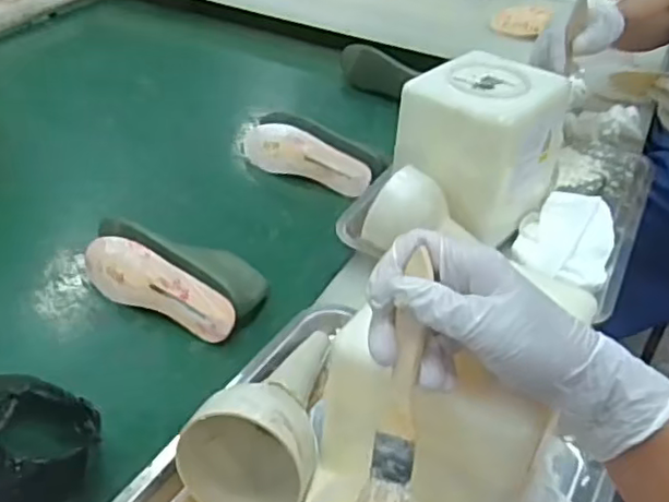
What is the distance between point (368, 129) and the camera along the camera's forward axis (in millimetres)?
1133

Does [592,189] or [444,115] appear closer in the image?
[444,115]

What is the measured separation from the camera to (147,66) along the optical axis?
1270 millimetres

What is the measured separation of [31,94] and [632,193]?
900mm

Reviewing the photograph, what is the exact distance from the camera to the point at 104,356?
690mm

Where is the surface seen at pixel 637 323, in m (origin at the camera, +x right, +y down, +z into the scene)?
(0.500, 0.120, 1.158)

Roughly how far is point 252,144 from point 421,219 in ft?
1.204

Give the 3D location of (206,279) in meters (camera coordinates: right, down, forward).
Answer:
(-0.127, 0.029, 0.697)

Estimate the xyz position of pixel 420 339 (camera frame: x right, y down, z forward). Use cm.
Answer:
(4.5, 4.7, 37.0)

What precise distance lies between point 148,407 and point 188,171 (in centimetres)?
43.9

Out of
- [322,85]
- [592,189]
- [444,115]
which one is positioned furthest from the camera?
[322,85]

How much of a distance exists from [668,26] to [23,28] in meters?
1.123

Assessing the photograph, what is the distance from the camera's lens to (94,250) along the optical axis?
74.8 centimetres

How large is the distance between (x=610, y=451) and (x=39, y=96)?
1.020 m

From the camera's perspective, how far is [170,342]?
2.296 feet

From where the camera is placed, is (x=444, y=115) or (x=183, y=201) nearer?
(x=444, y=115)

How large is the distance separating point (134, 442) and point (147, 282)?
0.586 feet

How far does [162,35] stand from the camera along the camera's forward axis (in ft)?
4.416

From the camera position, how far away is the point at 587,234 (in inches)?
29.70

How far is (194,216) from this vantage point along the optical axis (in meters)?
0.906

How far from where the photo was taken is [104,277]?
740 millimetres

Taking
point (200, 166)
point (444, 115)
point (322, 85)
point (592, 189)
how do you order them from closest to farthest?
point (444, 115) → point (592, 189) → point (200, 166) → point (322, 85)

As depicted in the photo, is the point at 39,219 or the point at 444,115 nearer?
the point at 444,115
